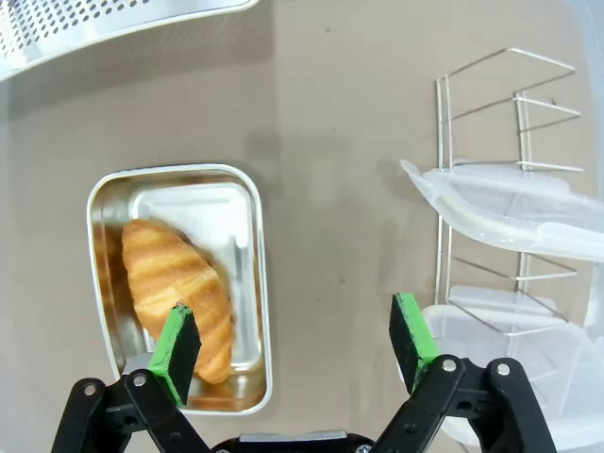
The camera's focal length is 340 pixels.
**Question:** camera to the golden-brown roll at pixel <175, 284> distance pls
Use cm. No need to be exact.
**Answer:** 24

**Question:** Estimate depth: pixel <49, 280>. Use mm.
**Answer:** 269

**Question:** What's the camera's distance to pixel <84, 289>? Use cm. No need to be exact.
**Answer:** 27

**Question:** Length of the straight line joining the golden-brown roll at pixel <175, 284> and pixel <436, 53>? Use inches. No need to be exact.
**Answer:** 12

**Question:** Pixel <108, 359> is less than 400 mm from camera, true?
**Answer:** Yes.

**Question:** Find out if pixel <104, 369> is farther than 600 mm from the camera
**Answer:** No.

